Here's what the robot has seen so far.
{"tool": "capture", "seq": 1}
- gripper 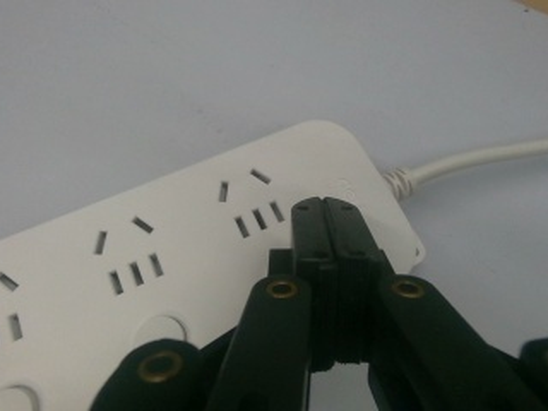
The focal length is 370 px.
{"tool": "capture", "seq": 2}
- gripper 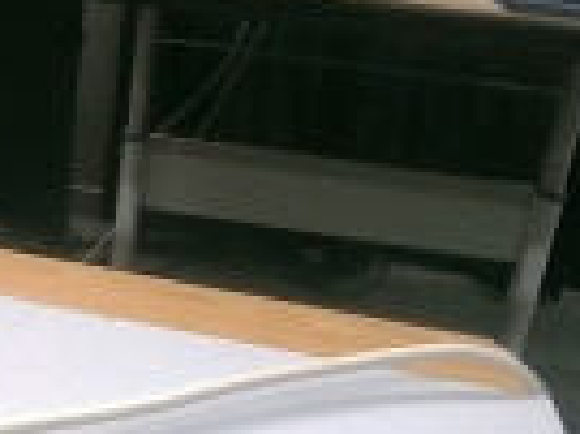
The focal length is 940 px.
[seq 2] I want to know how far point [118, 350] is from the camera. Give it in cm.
41.5
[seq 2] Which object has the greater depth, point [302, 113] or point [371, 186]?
point [302, 113]
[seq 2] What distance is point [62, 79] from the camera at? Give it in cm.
196.0
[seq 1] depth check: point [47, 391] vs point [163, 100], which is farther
point [163, 100]
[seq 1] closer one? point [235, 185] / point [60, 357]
point [60, 357]
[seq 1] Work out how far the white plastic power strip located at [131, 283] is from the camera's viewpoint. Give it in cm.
11.9
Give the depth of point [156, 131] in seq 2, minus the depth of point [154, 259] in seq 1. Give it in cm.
194.7
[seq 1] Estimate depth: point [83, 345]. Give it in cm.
11.1
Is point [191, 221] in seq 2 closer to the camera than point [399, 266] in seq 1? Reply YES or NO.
NO
